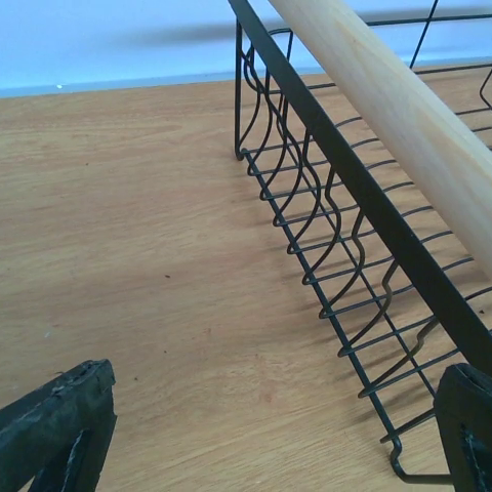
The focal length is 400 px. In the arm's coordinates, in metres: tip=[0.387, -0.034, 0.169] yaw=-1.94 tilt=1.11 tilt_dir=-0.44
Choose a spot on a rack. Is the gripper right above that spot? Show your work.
Rack: at (411, 308)
Going straight down, the gripper lands at: (231, 477)
Gap right in the picture ~ 0.126 m
Gap up in the picture ~ 0.116 m
Picture right, in the arm's axes = (cos(yaw), sin(yaw)) = (cos(-1.94), sin(-1.94)) = (-0.361, -0.933)
Picture up, in the arm's axes = (-sin(yaw), cos(yaw)) = (0.933, -0.361)
Move = gap right * picture right + gap up * picture up = 0.126 * (-0.361, -0.933) + 0.116 * (0.933, -0.361) = (0.063, -0.159) m
Target = tip + move = (0.387, -0.034) + (0.063, -0.159) = (0.450, -0.193) m
Distance to move = sqrt(0.063**2 + (-0.159)**2) = 0.171 m
Lined up (within 0.02 m)? 0.171 >= 0.02, so no
